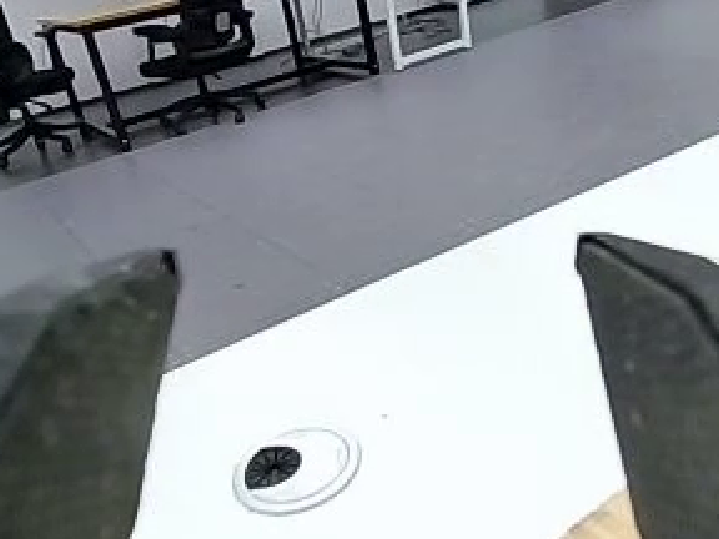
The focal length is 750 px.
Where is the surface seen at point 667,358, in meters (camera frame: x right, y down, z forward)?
(0.030, 0.008, 0.076)

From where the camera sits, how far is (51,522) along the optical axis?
67 millimetres

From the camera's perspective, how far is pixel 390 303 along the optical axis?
486 mm

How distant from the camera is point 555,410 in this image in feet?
1.243

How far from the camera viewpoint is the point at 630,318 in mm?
84

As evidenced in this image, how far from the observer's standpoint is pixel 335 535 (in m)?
0.329

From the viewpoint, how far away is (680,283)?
7.5 cm

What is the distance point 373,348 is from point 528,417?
104 millimetres

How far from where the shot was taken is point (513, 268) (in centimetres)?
50.3

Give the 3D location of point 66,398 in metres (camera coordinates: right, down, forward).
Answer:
(-0.027, 0.012, 0.070)

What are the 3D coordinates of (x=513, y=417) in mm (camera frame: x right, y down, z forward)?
(75, 72, 380)

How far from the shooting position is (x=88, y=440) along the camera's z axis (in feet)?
0.240

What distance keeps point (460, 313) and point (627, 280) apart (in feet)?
1.265

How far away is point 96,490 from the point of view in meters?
0.075
